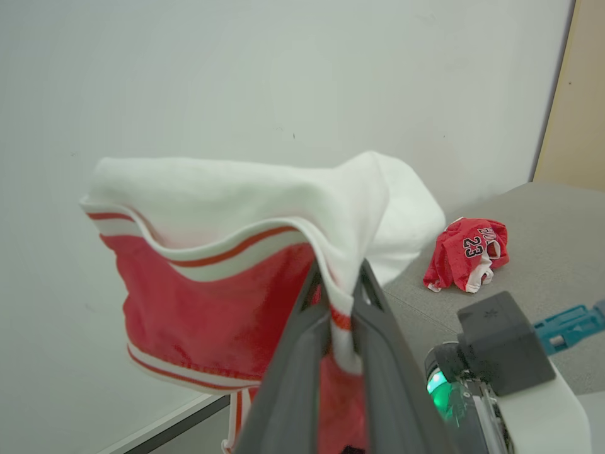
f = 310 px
the grey fabric sofa seen at <590, 239> vs the spot at <87, 272> closest - The spot at <87, 272>
depth diff the spot at <11, 421> - the spot at <217, 265> - 14.9 in
farther target (the spot at <540, 251>, the spot at <357, 323>) - The spot at <540, 251>
camera-nearest of the spot at <399, 188> and the spot at <545, 268> - The spot at <399, 188>
